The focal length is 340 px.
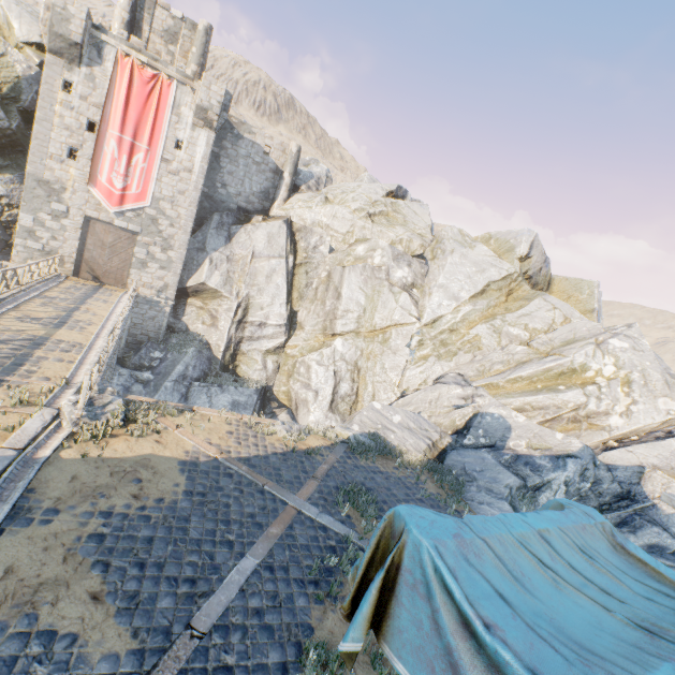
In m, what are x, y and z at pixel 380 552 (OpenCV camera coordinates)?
(0.42, 2.08, 3.33)

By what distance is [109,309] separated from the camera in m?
17.4

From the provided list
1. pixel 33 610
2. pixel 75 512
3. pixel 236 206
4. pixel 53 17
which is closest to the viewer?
pixel 33 610

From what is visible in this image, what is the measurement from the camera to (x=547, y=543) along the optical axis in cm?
346

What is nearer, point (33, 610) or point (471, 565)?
point (471, 565)

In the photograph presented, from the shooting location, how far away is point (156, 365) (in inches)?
920

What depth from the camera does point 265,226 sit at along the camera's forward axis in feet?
88.9

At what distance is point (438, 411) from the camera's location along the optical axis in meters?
16.1

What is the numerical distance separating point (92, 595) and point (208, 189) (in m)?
27.4

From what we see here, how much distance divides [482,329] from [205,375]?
18.4 meters

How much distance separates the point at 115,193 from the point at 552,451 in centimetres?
2689

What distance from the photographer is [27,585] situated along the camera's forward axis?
440cm

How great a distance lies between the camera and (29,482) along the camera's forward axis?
5.85 metres

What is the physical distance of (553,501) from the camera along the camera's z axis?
4631 millimetres

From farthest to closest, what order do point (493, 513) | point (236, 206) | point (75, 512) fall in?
1. point (236, 206)
2. point (493, 513)
3. point (75, 512)

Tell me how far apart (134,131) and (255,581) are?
83.3 feet

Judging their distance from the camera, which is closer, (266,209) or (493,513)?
(493,513)

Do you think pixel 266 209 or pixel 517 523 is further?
pixel 266 209

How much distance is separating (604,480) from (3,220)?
33.4 m

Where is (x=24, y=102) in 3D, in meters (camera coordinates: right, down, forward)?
(-18.32, -13.75, 20.02)

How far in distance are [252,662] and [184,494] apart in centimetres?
333

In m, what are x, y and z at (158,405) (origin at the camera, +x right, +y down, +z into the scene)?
(-5.09, 1.91, 9.72)

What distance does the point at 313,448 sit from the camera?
1044 cm
